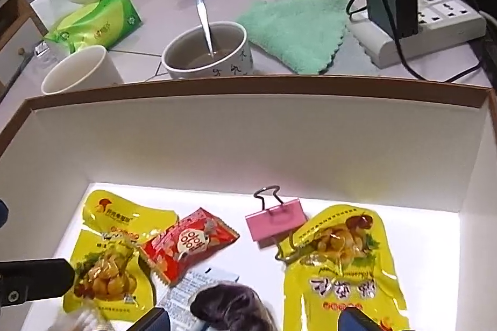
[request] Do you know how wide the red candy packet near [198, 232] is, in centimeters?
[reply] 3.1 centimeters
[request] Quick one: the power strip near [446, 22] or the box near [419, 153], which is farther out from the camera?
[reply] the power strip
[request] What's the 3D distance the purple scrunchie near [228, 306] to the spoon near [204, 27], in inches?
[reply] 11.4 inches
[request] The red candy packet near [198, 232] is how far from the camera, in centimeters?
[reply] 29.1 centimeters
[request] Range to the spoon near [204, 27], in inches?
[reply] 15.0 inches
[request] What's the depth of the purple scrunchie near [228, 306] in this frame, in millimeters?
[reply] 235 millimeters
